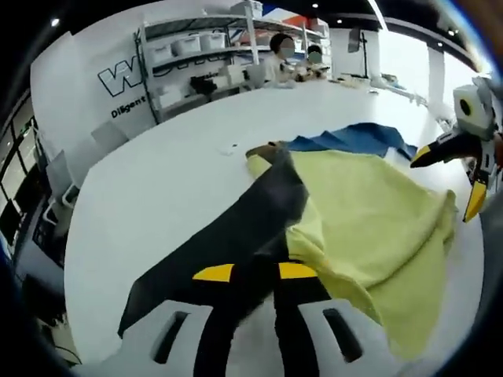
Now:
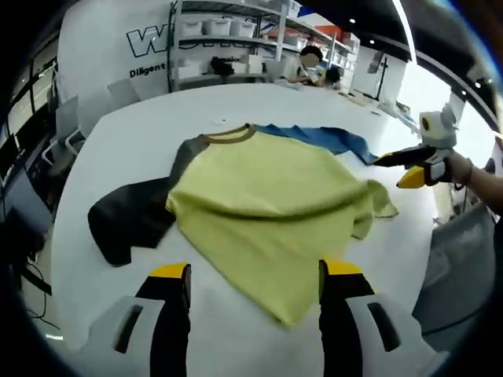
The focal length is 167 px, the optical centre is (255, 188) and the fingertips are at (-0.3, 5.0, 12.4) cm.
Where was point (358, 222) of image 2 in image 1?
[445, 243]
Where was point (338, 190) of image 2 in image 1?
[426, 218]
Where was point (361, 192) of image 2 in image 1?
[442, 208]
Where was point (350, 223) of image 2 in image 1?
[439, 249]
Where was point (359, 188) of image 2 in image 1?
[441, 204]
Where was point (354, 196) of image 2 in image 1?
[439, 217]
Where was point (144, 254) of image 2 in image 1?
out of view
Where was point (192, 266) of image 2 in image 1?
out of view
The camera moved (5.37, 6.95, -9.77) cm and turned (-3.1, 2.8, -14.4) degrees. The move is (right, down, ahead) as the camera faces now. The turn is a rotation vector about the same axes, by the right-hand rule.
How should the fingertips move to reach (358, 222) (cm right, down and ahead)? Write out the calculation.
Same point in image 1: (445, 243)
Lens distortion: too large to triangulate
Depth by eye: about 20.4 cm
Right of the camera: about 15.0 cm
Down from the camera: about 4.9 cm
From the fingertips = (right, down, depth) - fingertips = (15.0, 4.9, 20.4) - (-0.3, 5.0, 12.4) = (15.3, -0.1, 8.0) cm
Between the fingers? no
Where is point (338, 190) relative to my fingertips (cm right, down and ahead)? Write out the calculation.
Same point in image 1: (426, 218)
Lens distortion: too large to triangulate
Depth by eye: about 21.6 cm
Right of the camera: about 11.8 cm
Down from the camera: about 0.3 cm
From the fingertips = (right, down, depth) - fingertips = (11.8, 0.3, 21.6) - (-0.3, 5.0, 12.4) = (12.1, -4.7, 9.2) cm
Between the fingers? no
